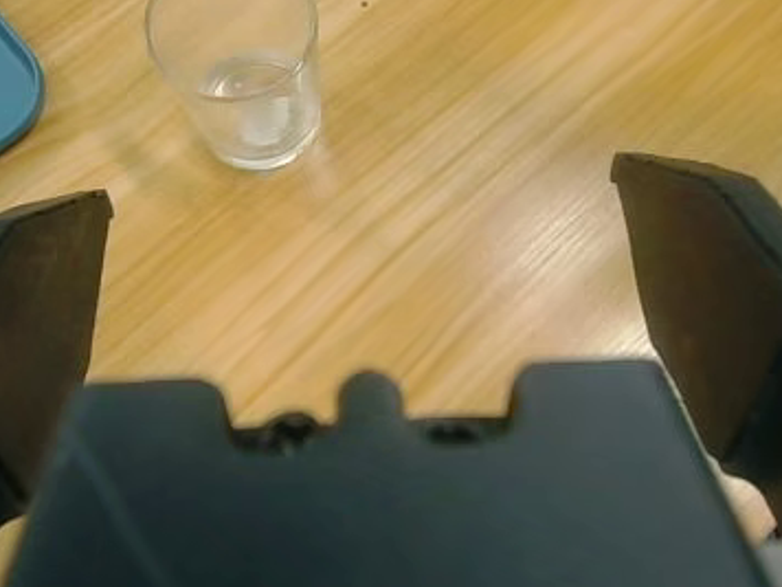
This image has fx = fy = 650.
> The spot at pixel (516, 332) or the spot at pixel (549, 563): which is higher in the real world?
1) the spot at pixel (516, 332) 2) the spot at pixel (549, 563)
2)
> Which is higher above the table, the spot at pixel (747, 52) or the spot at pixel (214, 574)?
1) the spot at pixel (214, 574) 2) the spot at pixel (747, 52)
1)
